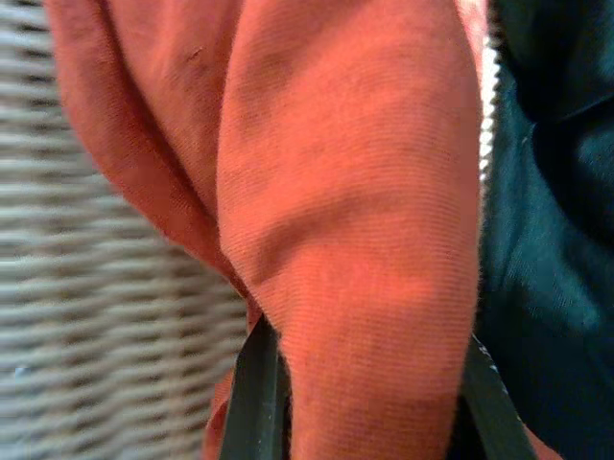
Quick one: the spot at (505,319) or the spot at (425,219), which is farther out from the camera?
spot at (505,319)
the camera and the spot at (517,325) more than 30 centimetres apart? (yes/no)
no
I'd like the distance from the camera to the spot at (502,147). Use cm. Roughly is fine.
13
